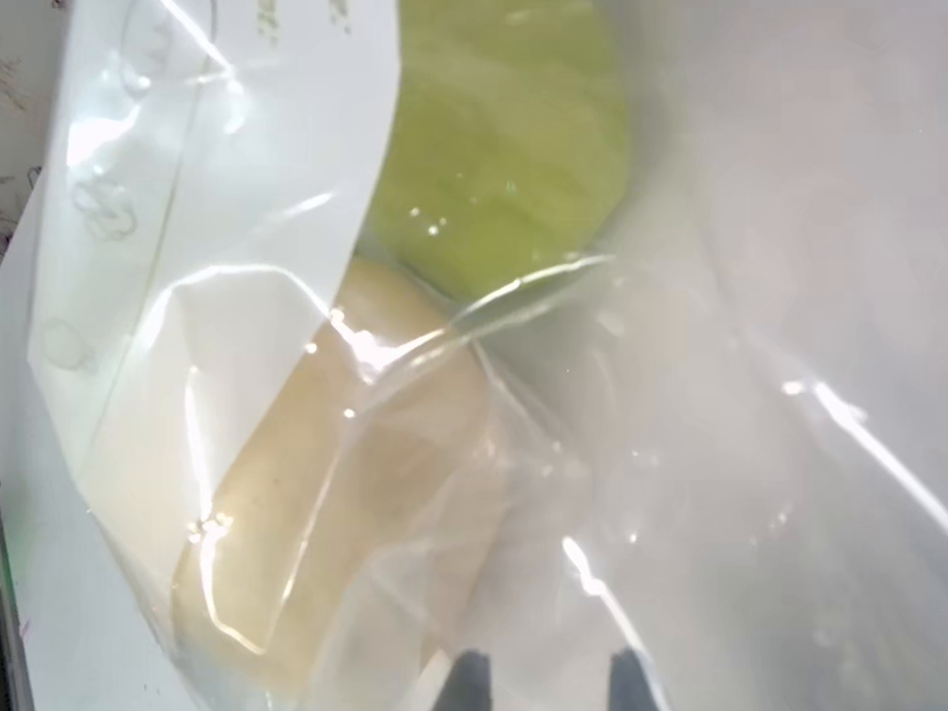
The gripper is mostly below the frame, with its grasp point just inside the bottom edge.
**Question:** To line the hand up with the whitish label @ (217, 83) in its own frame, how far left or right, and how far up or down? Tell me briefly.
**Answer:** It's 6.0 centimetres left and 6.8 centimetres up.

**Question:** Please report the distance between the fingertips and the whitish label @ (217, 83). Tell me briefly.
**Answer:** 11.1 centimetres.

